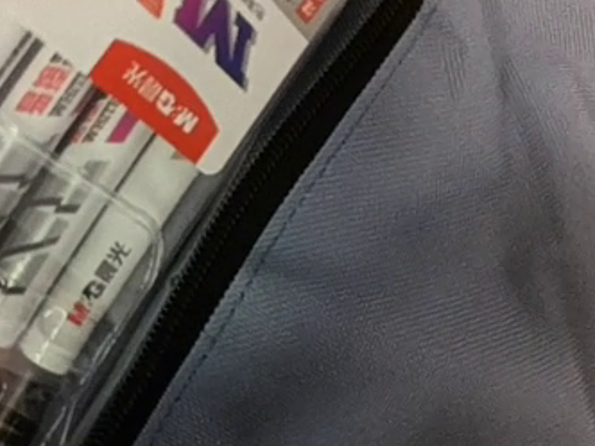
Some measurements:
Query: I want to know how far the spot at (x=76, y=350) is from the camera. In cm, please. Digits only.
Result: 9.8
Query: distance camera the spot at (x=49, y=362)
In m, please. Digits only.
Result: 0.095
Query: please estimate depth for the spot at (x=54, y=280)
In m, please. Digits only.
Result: 0.092
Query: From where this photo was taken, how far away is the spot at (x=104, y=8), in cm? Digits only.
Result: 8.4
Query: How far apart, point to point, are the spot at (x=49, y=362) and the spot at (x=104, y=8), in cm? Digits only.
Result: 5.8
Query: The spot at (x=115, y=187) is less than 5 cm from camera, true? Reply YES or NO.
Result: NO
